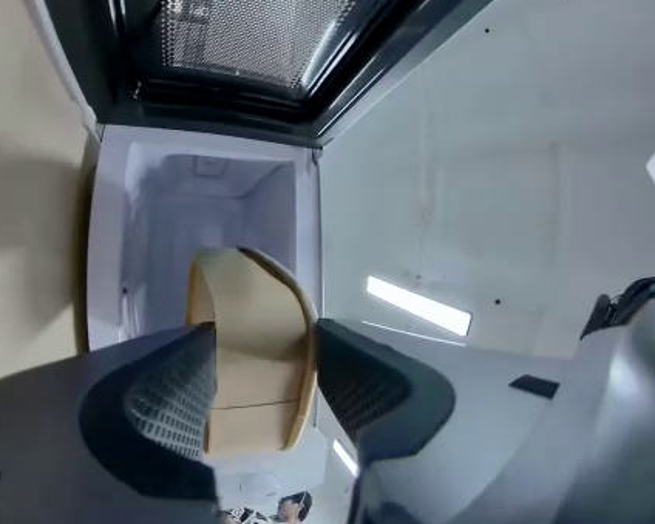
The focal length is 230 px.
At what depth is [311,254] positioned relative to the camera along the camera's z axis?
25.6 cm

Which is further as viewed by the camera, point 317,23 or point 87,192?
point 87,192

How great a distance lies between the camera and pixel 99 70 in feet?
0.233

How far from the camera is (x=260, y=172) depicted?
282 millimetres

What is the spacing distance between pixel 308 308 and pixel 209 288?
0.148 ft

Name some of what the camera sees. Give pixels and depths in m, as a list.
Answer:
- container (258, 325): 0.097 m

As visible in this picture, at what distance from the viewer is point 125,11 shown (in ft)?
0.158

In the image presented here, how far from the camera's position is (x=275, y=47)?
0.112 metres

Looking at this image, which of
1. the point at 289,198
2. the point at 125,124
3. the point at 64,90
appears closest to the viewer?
the point at 64,90

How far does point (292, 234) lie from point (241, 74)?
0.546ft

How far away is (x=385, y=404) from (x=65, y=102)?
259mm

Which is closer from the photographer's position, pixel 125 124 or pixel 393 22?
pixel 393 22

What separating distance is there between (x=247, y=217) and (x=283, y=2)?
1.219 feet

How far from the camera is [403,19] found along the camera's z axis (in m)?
0.095

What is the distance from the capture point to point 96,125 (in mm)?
118

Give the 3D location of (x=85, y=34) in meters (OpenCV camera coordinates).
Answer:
(-0.129, -0.125, 0.044)

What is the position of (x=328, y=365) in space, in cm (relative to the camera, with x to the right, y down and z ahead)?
(0.2, 4.4, 10.0)

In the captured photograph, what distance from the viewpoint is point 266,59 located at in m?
0.122
